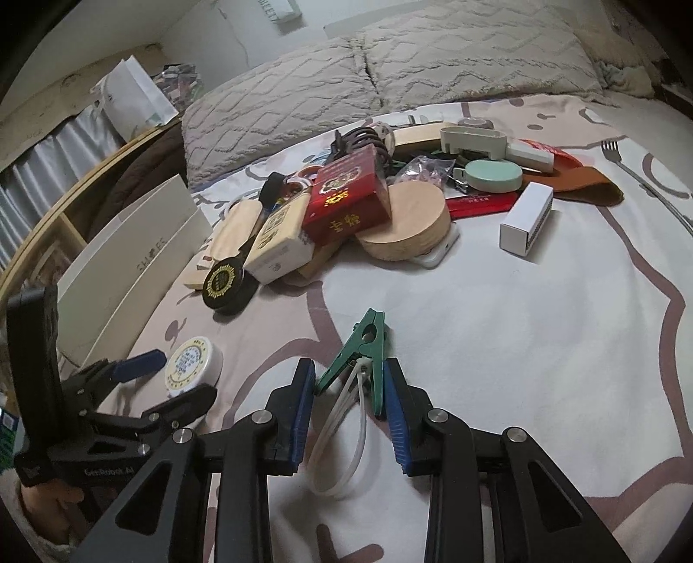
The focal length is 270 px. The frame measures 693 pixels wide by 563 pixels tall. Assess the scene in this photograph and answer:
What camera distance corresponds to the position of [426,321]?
13.0cm

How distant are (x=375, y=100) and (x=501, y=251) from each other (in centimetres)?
62.1

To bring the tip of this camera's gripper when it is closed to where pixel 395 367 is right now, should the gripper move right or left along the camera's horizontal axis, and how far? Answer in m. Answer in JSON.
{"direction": "right", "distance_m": 0.018}

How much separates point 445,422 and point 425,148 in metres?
0.256

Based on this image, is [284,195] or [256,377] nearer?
[256,377]

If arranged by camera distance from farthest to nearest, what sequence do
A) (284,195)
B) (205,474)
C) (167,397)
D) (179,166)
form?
(179,166) > (284,195) > (167,397) > (205,474)

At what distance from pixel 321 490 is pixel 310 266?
0.466 ft

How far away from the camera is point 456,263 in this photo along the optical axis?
149mm

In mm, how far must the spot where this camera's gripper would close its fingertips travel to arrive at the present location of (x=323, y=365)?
15

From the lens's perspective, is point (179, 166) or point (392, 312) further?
point (179, 166)

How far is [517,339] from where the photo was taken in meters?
0.104

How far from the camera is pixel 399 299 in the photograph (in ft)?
0.482

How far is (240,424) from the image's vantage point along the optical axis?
0.241ft

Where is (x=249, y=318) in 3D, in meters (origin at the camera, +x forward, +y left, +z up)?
(0.188, 0.073, -0.015)

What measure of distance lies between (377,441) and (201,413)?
0.349ft

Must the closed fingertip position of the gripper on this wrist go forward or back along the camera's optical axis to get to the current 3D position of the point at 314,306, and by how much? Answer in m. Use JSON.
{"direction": "forward", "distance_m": 0.035}

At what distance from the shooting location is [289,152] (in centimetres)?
44.8

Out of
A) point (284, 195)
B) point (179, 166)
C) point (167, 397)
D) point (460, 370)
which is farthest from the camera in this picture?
point (179, 166)

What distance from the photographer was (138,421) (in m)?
0.098

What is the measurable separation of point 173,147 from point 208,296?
33.63 inches

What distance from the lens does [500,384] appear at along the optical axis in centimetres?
9.5

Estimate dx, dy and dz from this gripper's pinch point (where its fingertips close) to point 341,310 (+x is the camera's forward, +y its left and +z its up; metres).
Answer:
(0.025, 0.005, 0.030)

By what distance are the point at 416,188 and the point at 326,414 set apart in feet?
0.509

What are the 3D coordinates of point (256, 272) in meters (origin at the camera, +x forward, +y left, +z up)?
(0.188, 0.067, 0.020)

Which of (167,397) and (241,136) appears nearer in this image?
(167,397)

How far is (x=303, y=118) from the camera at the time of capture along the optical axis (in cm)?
57.3

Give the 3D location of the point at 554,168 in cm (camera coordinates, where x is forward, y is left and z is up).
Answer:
(16.4, -18.2, 11.6)
